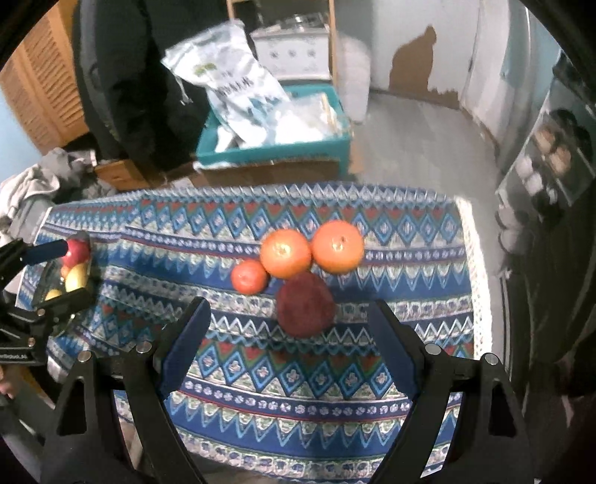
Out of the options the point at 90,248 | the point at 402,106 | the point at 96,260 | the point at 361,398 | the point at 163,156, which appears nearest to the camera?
the point at 361,398

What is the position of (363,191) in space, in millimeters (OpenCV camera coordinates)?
(113, -75, 332)

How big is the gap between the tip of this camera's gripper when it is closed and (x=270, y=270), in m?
0.15

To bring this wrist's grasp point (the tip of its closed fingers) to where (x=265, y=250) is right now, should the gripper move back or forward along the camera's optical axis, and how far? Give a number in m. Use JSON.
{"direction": "forward", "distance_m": 0.150}

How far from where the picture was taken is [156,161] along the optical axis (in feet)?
2.77

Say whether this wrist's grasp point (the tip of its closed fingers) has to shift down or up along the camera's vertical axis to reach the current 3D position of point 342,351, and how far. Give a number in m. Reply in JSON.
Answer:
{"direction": "down", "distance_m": 0.098}

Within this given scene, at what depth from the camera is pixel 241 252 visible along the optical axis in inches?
13.05

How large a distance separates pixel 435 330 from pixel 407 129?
1142 mm

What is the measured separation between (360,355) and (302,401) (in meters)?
0.09

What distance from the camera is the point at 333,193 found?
33.7 cm

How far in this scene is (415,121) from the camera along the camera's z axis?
3.423ft

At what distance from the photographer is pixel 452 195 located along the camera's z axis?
77.2 cm

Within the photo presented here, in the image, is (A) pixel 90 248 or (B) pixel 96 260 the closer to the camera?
(A) pixel 90 248

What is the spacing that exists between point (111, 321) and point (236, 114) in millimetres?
516

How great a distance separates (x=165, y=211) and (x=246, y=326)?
245mm

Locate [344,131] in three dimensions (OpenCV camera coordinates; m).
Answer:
(0.119, -0.234, 0.444)

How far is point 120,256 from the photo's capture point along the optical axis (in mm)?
322

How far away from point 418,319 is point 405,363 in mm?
222

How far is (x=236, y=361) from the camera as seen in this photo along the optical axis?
25.7 centimetres

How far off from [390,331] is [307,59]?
2.321 ft

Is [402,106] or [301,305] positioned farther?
[402,106]

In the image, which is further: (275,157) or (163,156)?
(163,156)

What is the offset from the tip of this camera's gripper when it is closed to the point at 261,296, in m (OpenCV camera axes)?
(-0.037, 0.038, 0.171)

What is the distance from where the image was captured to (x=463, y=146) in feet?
3.03

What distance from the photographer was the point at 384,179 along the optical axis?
837mm

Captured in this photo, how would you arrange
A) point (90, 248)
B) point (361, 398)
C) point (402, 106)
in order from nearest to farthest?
point (361, 398)
point (90, 248)
point (402, 106)

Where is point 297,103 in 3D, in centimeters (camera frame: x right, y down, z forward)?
(1.9, -29.8, 43.5)
